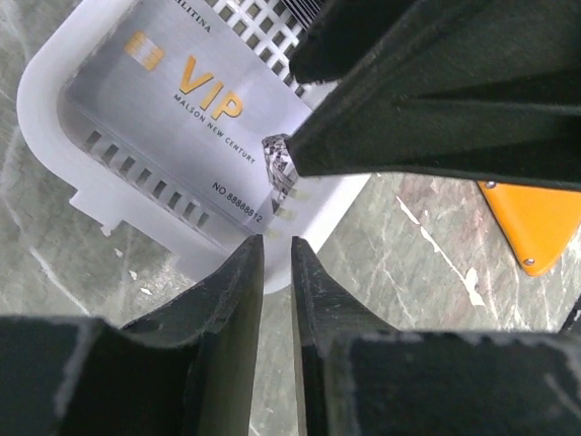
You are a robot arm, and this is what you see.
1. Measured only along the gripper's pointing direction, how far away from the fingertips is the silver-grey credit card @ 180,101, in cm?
4 cm
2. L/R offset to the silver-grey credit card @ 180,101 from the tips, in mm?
34 mm left
